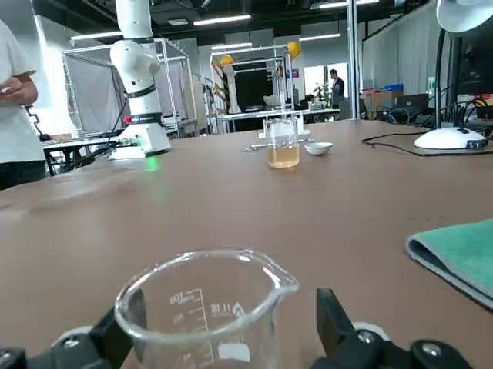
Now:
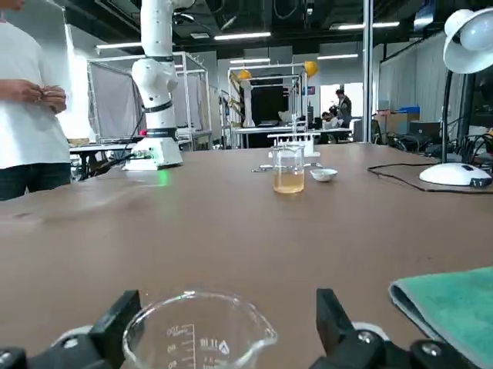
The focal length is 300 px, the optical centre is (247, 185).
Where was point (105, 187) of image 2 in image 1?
[92, 176]
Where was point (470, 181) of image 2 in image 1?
[466, 144]
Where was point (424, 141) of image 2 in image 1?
[414, 113]
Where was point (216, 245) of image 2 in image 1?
[215, 220]
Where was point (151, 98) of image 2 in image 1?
[133, 83]
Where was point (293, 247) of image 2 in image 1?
[297, 216]
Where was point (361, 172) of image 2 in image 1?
[355, 144]
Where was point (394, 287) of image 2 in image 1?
[413, 242]
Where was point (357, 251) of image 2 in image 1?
[364, 214]
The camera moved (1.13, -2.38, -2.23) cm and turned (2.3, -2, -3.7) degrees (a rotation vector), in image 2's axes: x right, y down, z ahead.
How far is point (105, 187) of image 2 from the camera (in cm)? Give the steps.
Match in image 1: (92, 176)
Lens distortion: small
Corrected for the turn = (92, 176) rotated by (-2.3, 2, 3.7) degrees = (106, 179)
Disparity in y = 179 − 187 = -8 px, too small to triangulate
Estimated depth ≈ 82.0 cm
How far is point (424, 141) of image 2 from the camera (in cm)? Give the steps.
Match in image 1: (414, 113)
Lens distortion: small
Corrected for the turn = (414, 113) rotated by (-2.3, 2, 3.7) degrees = (431, 136)
Disparity in x = 431 − 424 = 7 px, too small to triangulate
Estimated depth ≈ 129.1 cm
